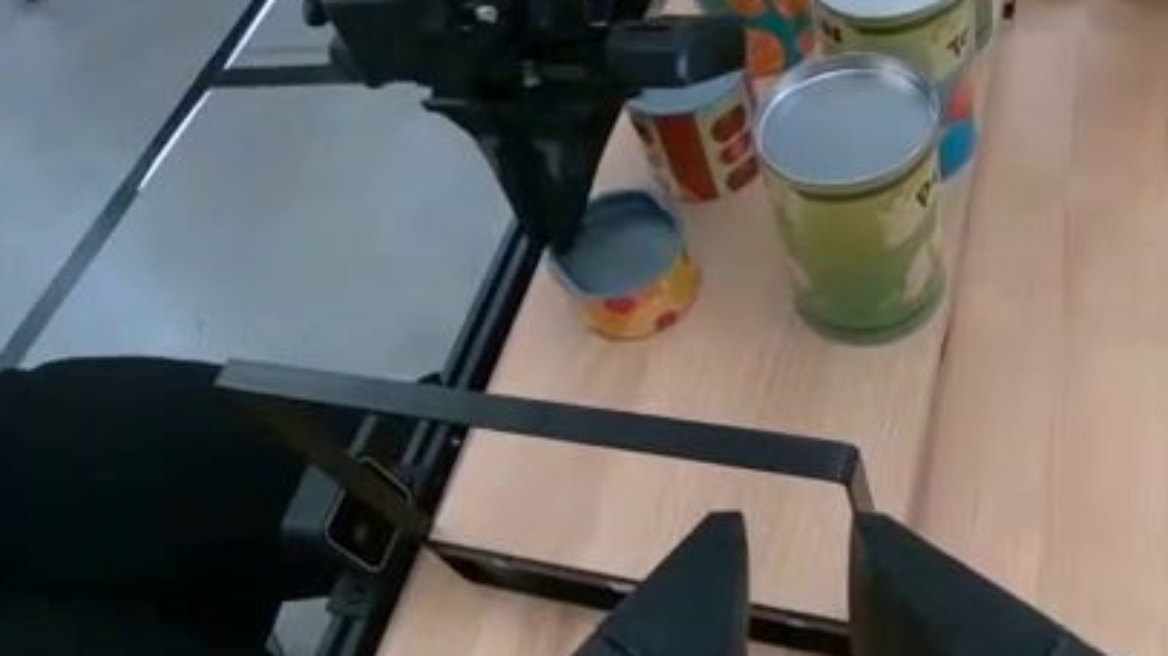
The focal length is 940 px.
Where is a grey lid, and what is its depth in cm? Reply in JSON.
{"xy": [847, 128], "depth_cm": 33.3}
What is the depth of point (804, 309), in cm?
40.6
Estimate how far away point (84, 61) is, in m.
2.29
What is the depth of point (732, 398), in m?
0.40
